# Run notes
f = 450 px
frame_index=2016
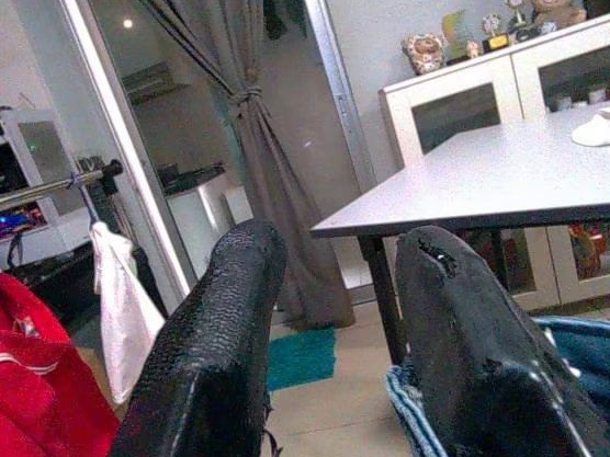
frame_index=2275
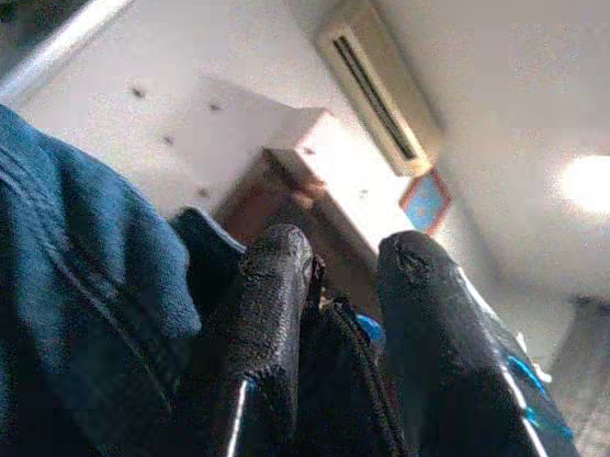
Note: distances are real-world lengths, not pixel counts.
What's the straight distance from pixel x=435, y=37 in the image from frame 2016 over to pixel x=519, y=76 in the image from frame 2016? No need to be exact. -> 0.4 m.
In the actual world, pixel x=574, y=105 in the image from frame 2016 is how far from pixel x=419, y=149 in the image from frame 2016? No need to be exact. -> 0.4 m.
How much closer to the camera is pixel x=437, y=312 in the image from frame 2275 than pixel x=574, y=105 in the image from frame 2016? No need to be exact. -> 1.1 m.
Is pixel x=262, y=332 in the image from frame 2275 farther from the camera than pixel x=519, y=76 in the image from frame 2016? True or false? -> False.
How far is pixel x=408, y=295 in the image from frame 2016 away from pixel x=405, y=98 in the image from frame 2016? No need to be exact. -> 1.2 m.
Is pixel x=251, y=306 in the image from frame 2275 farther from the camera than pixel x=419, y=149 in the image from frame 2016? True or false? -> False.
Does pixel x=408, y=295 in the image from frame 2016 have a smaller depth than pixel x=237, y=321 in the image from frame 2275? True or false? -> False.
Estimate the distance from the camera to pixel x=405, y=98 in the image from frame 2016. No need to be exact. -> 1.2 m.
